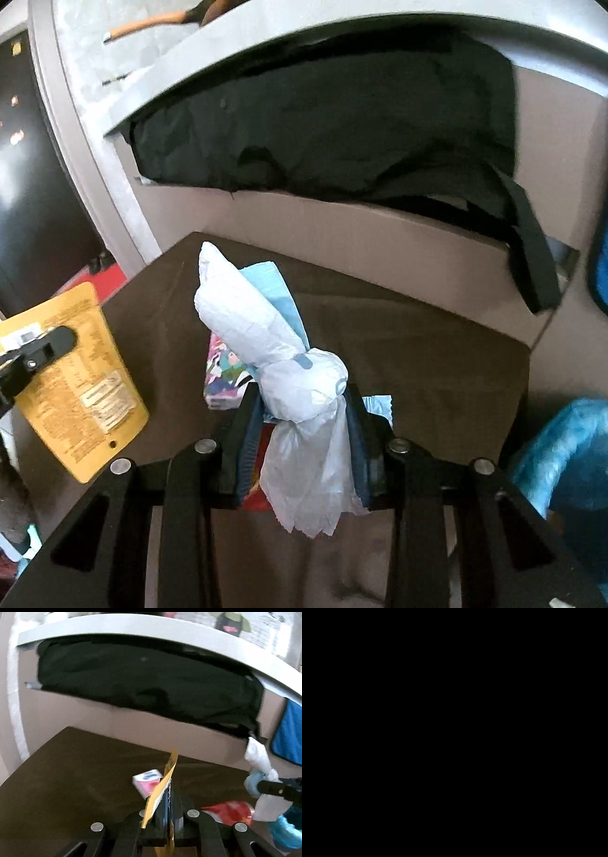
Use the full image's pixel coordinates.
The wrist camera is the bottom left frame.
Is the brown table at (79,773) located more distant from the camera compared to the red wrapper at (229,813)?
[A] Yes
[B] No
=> [A] Yes
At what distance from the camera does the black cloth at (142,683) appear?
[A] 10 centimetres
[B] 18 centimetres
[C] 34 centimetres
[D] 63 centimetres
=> [C] 34 centimetres
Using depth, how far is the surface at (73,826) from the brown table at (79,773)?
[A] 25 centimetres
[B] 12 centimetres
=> [B] 12 centimetres
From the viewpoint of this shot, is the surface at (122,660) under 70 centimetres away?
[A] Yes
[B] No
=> [A] Yes
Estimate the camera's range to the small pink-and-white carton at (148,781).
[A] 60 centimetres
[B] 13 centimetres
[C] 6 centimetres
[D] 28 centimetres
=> [D] 28 centimetres
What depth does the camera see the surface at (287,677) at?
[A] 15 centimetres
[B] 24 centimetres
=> [B] 24 centimetres
